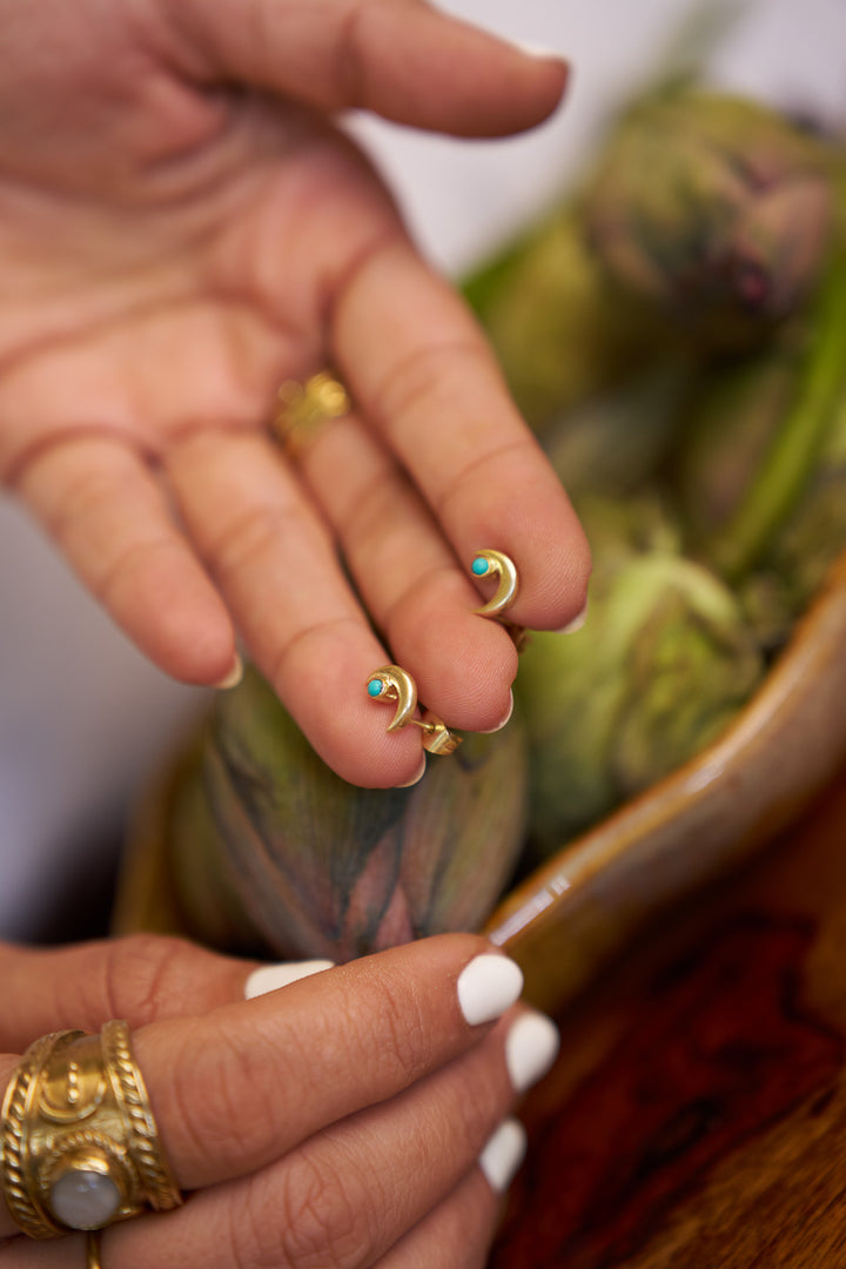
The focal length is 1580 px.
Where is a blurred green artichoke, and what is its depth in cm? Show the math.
Position in the image: (338, 839)
Edges: (174, 831), (522, 846)
Size in pixels = sqrt((522 - 174)^2 + (846 - 831)^2) = 348 px
True size ≈ 6.4 cm
Distance = focal length * true size / size in pixels = 1580 * 6.4 / 348 = 29.1 cm
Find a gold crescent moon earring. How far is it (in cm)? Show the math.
Position in the image: (501, 591)
Edges: (488, 549), (519, 651)
Size in pixels = sqrt((519 - 488)^2 + (651 - 549)^2) = 107 px
True size ≈ 1.9 cm
Distance = focal length * true size / size in pixels = 1580 * 1.9 / 107 = 28.1 cm
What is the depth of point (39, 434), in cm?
38.2
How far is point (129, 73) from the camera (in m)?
0.360
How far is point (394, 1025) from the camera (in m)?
0.264
